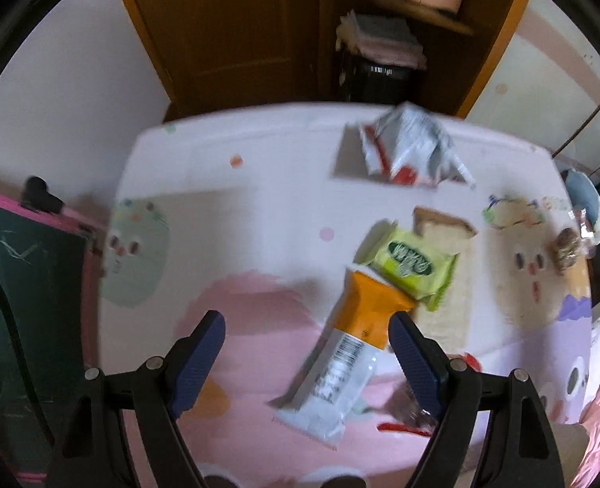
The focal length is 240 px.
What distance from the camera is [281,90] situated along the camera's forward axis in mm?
1196

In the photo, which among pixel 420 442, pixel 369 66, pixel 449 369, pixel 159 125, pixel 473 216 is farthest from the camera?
pixel 159 125

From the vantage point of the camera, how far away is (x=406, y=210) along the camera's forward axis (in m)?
0.204

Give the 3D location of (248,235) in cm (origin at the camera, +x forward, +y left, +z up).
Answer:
(20.2, 4.3, 0.7)

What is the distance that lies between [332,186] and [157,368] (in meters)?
0.191

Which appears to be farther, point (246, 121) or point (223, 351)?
point (246, 121)

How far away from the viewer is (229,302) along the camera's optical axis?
0.185m

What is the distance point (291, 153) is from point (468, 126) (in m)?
0.244

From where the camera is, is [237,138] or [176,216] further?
[237,138]

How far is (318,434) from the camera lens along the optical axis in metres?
0.138

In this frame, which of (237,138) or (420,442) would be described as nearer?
(420,442)

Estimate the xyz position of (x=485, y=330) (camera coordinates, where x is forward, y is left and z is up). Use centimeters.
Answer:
(16.6, -17.1, -7.9)

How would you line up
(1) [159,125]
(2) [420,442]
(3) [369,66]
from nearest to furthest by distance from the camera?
(2) [420,442]
(3) [369,66]
(1) [159,125]

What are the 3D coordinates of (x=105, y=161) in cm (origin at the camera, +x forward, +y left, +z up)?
(67.8, 75.5, 32.6)

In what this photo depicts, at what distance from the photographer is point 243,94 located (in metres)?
1.198

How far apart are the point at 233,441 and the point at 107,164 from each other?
1.011 meters

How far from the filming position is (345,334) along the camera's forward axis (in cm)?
15.8

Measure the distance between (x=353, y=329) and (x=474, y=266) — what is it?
0.441ft

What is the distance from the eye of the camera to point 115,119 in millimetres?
692

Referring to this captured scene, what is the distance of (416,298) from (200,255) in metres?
0.179

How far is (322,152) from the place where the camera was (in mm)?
225

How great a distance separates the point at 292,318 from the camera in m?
0.180

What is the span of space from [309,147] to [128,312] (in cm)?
24.0
